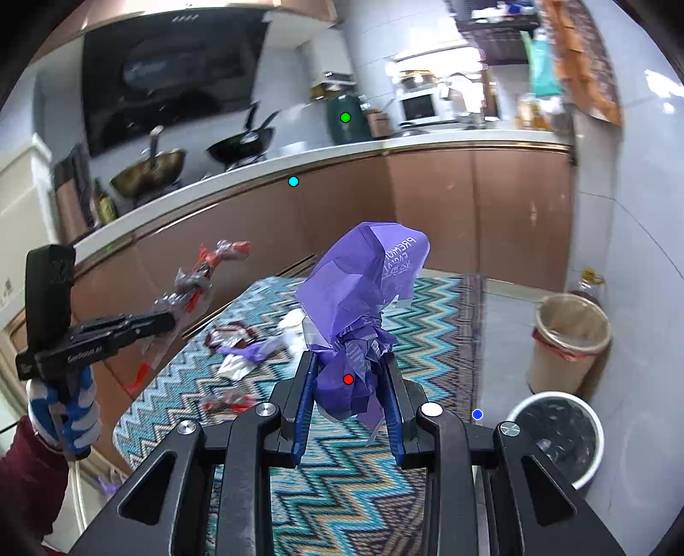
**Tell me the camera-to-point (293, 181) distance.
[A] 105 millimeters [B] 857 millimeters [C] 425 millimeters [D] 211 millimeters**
[B] 857 millimeters

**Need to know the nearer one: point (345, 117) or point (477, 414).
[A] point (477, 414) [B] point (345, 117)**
[A] point (477, 414)

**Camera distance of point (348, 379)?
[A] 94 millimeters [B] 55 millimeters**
[A] 94 millimeters

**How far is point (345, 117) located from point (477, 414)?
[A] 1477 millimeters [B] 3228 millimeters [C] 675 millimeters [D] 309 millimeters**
[A] 1477 millimeters

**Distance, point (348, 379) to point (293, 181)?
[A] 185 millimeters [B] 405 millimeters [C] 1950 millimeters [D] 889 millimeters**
[D] 889 millimeters

